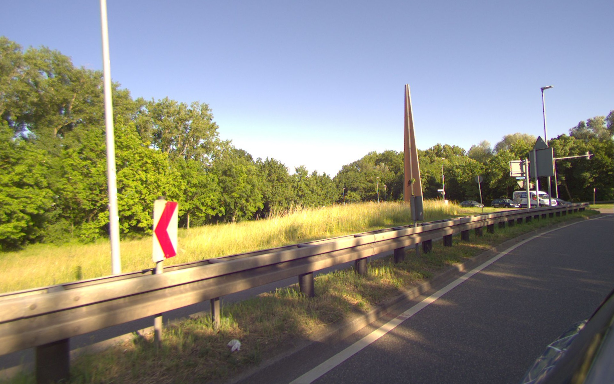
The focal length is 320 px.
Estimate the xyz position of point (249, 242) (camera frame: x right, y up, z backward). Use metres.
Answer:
(-1.73, -1.67, -10.27)

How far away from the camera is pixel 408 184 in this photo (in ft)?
102

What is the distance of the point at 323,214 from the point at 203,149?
196ft

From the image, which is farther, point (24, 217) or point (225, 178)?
point (225, 178)

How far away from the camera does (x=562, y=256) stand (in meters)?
7.31

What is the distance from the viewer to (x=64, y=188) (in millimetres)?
38251

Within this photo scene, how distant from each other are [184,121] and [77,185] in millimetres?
42802

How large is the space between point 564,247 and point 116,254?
14955mm

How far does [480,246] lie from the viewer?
7.74 m

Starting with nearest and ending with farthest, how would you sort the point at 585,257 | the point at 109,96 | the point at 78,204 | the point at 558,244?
the point at 109,96
the point at 585,257
the point at 558,244
the point at 78,204

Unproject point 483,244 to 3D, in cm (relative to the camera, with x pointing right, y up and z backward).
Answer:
(461, -138, -811)

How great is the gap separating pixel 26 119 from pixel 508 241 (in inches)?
2703

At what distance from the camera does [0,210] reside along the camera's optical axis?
2701 cm

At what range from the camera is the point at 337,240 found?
10577mm

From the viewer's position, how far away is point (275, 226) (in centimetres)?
1117

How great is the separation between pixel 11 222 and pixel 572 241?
38.4 m

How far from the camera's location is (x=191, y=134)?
68.6m

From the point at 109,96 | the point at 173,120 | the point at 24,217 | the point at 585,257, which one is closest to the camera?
the point at 109,96

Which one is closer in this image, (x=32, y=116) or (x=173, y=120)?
(x=32, y=116)

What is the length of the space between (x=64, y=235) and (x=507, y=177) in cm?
7550

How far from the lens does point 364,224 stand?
15516 mm

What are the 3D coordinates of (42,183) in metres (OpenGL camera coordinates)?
(-25.13, 0.47, -30.57)

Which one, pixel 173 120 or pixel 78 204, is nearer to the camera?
pixel 78 204
